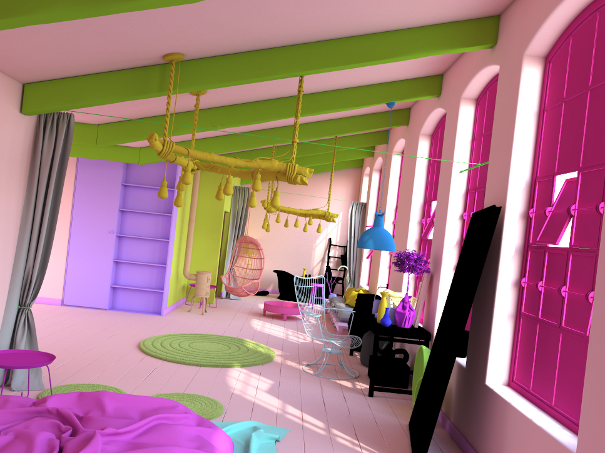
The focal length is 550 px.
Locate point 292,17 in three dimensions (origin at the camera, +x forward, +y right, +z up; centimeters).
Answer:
(469, -8, 176)

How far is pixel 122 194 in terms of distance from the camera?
10326 millimetres

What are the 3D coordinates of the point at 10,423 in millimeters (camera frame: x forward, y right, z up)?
(3531, -1864, -1264)

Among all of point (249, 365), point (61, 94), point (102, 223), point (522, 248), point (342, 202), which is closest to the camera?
point (522, 248)

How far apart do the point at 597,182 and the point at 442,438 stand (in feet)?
9.40

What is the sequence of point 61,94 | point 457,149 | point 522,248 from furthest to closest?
point 457,149 → point 61,94 → point 522,248

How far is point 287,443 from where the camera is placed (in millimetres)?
4730

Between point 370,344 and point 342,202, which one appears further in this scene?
point 342,202

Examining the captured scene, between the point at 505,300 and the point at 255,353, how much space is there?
4.08 metres

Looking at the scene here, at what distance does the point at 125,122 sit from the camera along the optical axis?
7354mm

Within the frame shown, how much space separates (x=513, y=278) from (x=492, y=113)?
2.10 metres

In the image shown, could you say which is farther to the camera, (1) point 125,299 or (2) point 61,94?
(1) point 125,299

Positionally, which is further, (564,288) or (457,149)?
(457,149)

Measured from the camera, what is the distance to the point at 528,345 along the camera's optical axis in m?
4.44

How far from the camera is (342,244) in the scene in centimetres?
1568

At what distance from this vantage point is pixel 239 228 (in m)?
13.7

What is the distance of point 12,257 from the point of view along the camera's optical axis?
5483 millimetres

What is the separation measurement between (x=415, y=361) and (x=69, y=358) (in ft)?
13.5

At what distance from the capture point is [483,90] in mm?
6287

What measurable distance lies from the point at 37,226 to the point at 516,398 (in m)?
4.72

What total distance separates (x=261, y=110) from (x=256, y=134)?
203 centimetres

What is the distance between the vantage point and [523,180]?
472cm

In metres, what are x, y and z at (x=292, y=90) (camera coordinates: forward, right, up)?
(7.13, -0.13, 1.73)
